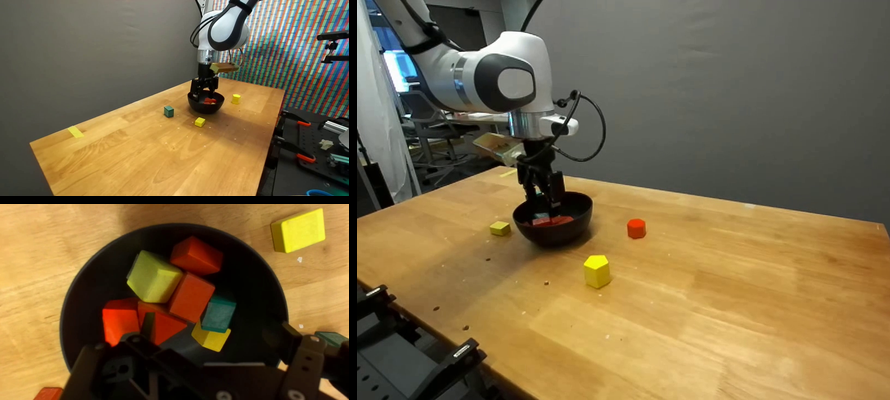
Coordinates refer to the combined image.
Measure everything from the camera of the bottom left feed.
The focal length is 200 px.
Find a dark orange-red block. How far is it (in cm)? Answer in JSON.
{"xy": [196, 256], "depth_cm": 14.7}
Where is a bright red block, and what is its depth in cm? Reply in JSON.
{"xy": [121, 322], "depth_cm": 15.8}
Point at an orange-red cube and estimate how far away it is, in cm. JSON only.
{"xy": [192, 298], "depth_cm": 16.4}
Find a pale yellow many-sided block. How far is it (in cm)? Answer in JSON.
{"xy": [153, 277], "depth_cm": 15.4}
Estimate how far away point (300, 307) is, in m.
0.221
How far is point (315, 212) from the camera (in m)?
0.173
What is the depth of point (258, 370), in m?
0.092
